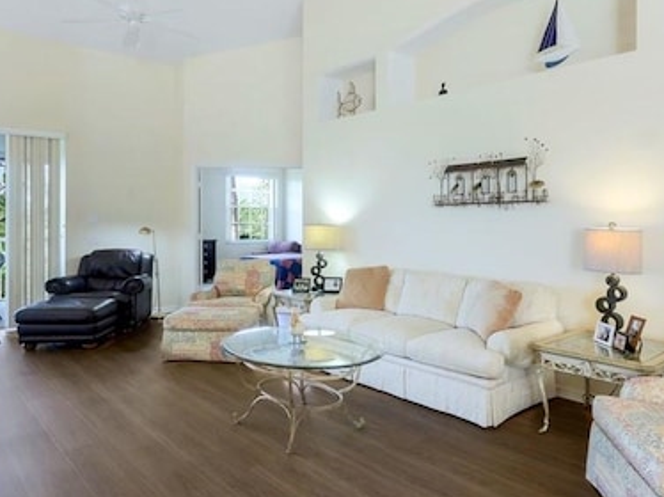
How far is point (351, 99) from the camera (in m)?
5.781
